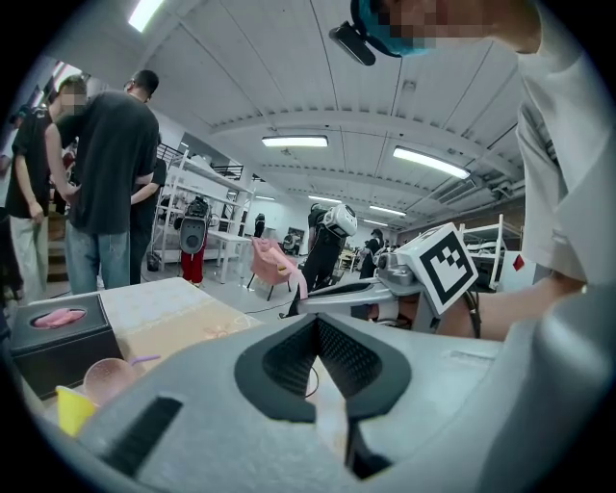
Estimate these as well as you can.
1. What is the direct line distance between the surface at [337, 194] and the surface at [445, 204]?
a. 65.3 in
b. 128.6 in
b
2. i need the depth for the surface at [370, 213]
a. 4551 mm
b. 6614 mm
a
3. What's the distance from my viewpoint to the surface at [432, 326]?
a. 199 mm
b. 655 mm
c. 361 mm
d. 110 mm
d
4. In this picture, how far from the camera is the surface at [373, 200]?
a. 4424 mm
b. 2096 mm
a
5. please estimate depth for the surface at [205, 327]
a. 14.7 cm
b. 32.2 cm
b
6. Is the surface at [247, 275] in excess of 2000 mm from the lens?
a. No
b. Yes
b
